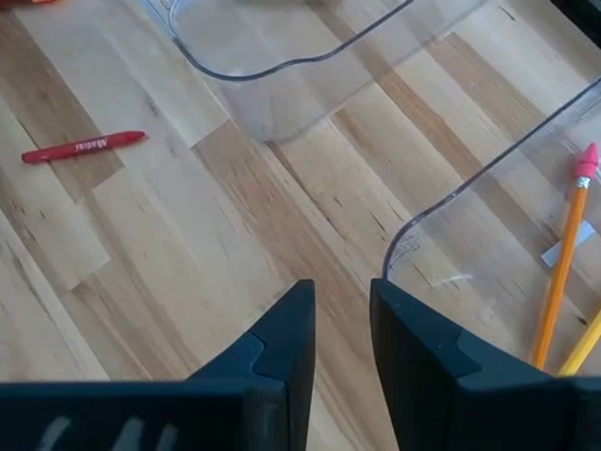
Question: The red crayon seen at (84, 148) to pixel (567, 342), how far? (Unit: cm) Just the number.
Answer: 35.5

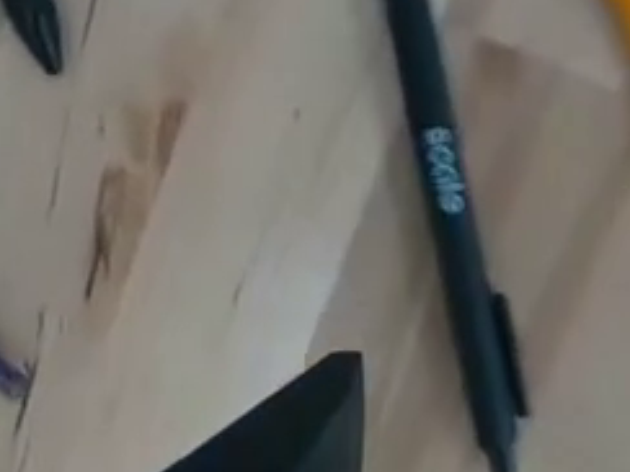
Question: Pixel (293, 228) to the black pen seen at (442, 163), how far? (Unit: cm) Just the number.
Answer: 3.8

